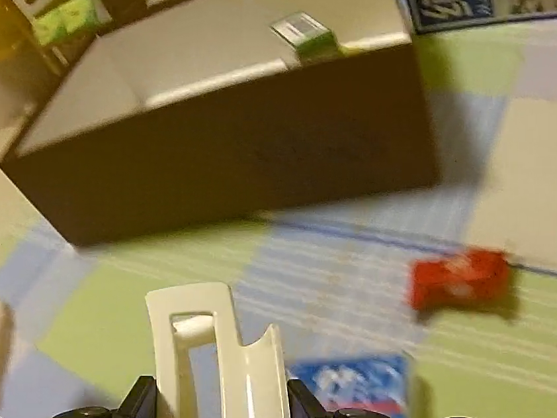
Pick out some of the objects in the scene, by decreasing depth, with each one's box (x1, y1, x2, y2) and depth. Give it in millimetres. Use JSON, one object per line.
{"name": "green small box", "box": [32, 8, 68, 46], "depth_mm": 1220}
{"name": "green small box", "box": [271, 12, 342, 63], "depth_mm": 296}
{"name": "red candy wrapper", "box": [408, 248, 511, 311], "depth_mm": 247}

